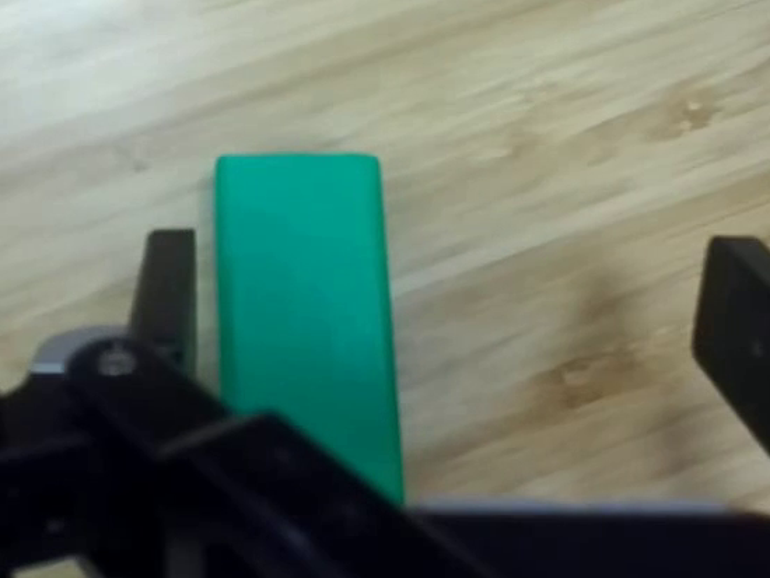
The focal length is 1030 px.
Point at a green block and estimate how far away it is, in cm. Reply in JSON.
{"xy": [305, 307], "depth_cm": 16.7}
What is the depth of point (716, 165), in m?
0.197
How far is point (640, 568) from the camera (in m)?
0.089
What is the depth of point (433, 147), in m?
0.192
